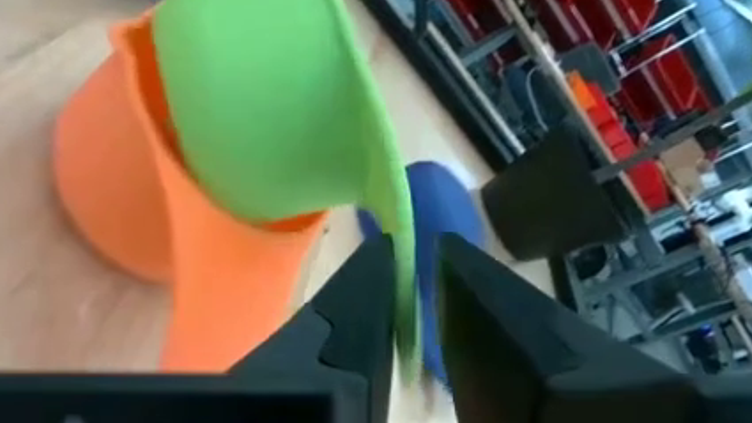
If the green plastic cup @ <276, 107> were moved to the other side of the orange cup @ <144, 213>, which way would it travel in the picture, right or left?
left
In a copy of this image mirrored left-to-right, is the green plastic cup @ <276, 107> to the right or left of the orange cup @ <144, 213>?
left
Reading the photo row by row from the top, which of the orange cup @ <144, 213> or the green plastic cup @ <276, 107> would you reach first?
the green plastic cup
